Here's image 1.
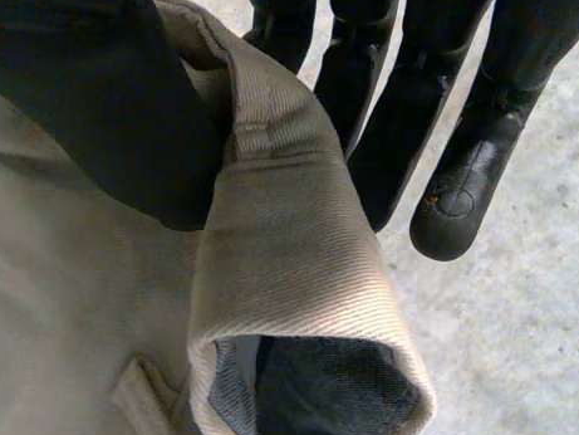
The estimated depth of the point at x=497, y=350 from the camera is 652 millimetres.
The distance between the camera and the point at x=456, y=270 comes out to 681 millimetres.
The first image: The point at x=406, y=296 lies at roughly 702 millimetres from the camera.
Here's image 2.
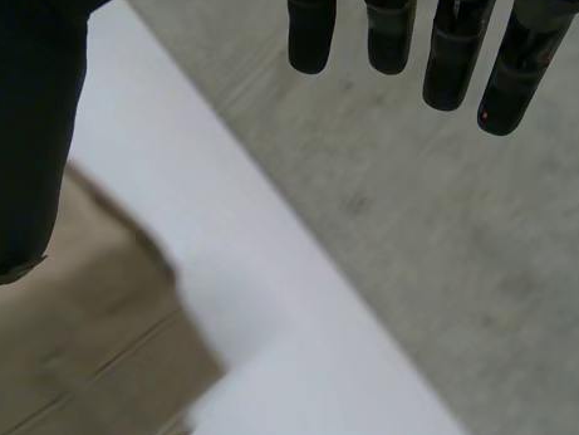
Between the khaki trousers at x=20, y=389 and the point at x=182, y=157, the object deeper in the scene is the point at x=182, y=157.
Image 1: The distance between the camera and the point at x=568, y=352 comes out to 622 millimetres.
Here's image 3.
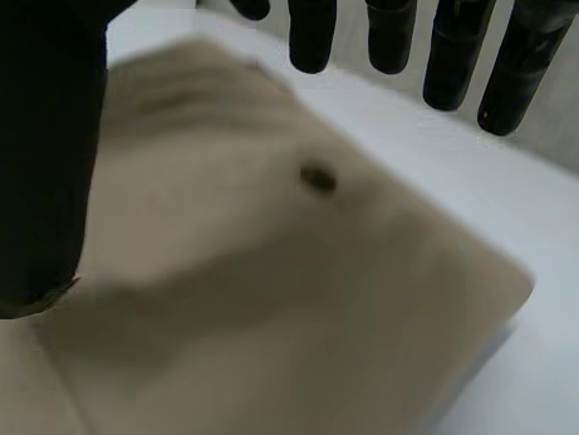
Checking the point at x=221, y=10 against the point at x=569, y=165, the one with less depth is the point at x=569, y=165.
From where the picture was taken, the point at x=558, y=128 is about 559 millimetres away.
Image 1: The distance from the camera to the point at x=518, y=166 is 665 millimetres.
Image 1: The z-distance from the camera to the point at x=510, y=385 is 642 millimetres.
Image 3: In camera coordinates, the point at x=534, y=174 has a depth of 530 millimetres.
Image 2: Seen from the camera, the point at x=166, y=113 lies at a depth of 551 millimetres.
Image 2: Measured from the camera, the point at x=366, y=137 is 584 millimetres away.
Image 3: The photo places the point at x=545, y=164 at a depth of 570 millimetres.
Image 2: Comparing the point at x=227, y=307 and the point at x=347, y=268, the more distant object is the point at x=347, y=268.
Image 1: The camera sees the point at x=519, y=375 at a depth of 640 millimetres.
